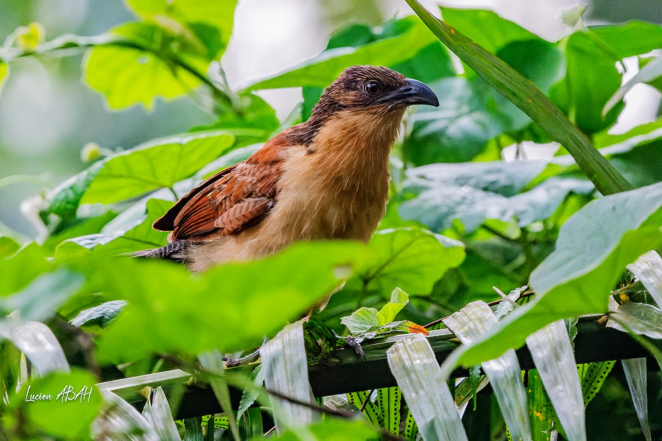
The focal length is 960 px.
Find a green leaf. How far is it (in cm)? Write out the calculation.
Location: (196, 302)
Endpoints: (105, 330), (347, 274)
Size in the image = √((347 - 105)² + (330 - 274)²) = 248 px
Real size ≈ 14.3 cm
Depth = focal length · real size / size in the image = 960 · 14.3 / 248 = 55.4 cm
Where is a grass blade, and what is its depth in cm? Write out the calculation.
Location: (287, 376)
Endpoints: (283, 328), (292, 425)
Size in the image = √((292 - 283)² + (425 - 328)²) = 97 px
Real size ≈ 7.4 cm
Depth = focal length · real size / size in the image = 960 · 7.4 / 97 = 73.2 cm
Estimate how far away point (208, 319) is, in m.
0.552
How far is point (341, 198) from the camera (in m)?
1.065
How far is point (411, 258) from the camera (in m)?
1.065
